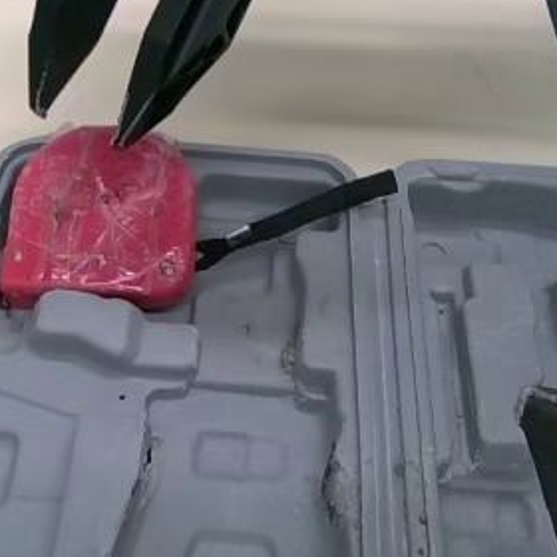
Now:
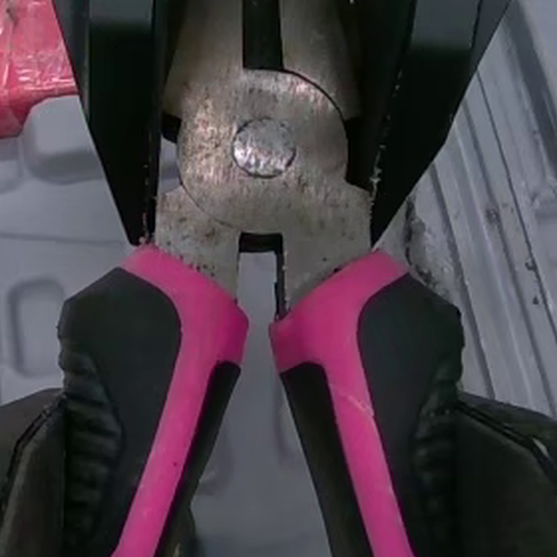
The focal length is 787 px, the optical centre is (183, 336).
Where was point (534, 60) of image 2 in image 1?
[465, 356]
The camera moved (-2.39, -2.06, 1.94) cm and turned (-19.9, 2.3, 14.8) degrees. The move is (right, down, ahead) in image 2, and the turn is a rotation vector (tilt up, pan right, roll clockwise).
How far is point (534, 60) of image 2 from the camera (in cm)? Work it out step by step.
Same point in image 1: (465, 356)
Lens distortion: small
Corrected for the turn = (465, 356) rotated by (19.9, -2.3, -14.8) degrees = (407, 3)
Disparity in x = 407 - 534 = -127 px
Pixels from centre = 407 - 183 = 224 px
Depth = (focal length · move right - pixels from centre · move ahead) / disparity = (787 · (-2.39) - 224 · 1.94) / (-127) = (-1880.93 - 434.56) / (-127) = -2315.49 / (-127) = 18.2 cm
